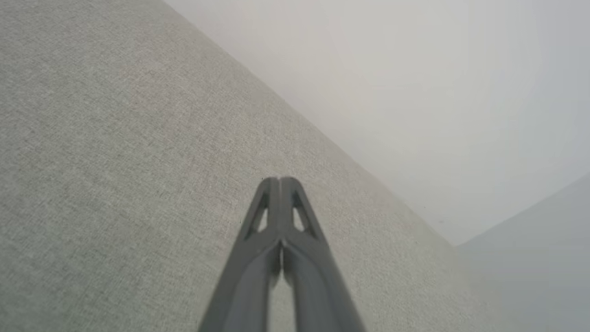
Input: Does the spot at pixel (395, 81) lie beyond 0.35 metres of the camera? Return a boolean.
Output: true
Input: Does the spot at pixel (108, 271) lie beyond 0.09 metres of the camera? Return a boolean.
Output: true
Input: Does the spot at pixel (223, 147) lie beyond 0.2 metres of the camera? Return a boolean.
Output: true
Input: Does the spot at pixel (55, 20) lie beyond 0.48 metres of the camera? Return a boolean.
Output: false
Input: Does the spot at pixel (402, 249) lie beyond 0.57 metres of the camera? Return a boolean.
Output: false
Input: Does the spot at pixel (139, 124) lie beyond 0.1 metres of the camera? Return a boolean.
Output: true
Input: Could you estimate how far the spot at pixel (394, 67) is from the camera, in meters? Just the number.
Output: 0.614
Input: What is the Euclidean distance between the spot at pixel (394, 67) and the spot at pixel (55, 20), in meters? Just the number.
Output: 0.528
